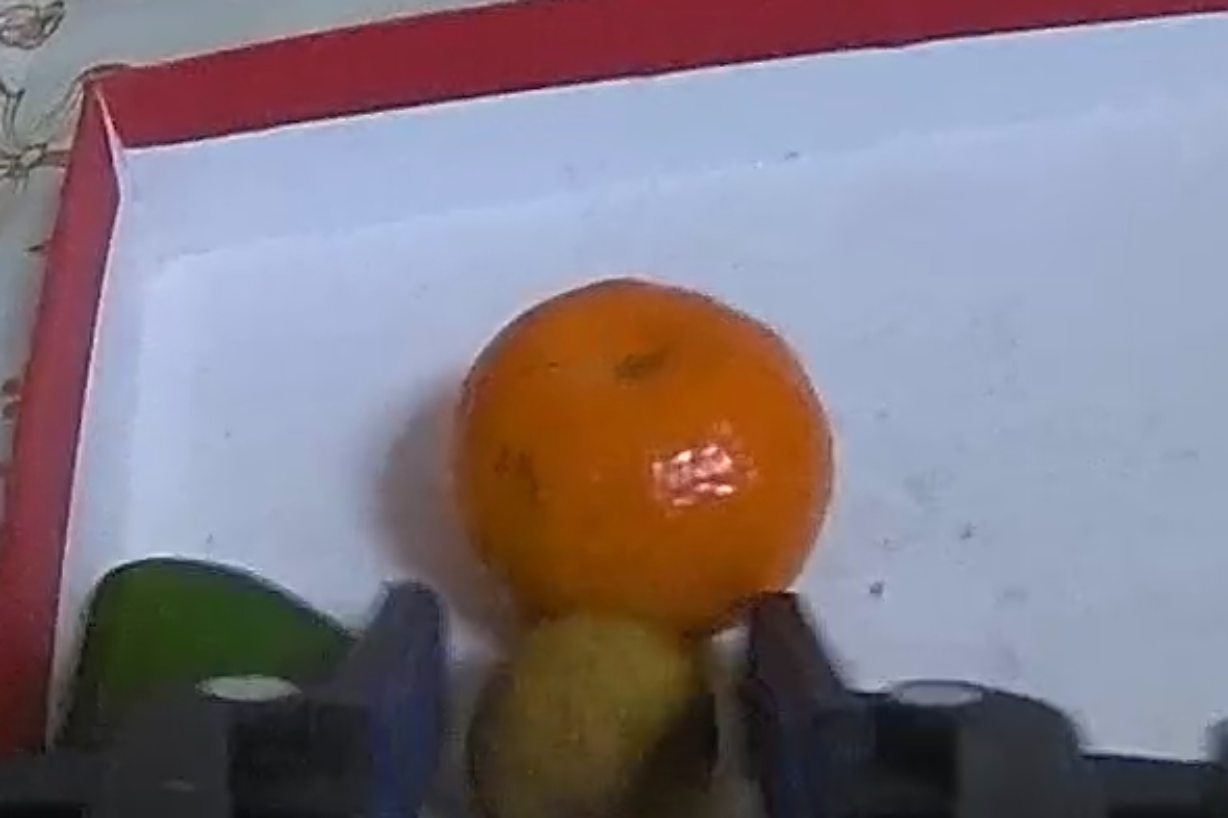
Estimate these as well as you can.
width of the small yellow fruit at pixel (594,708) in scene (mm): 27
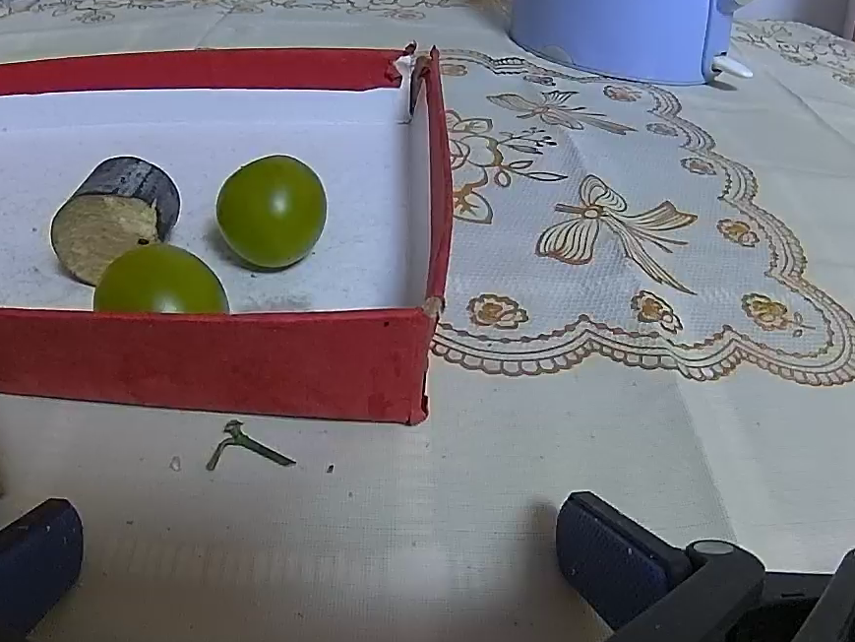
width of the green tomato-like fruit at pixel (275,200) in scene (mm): 33
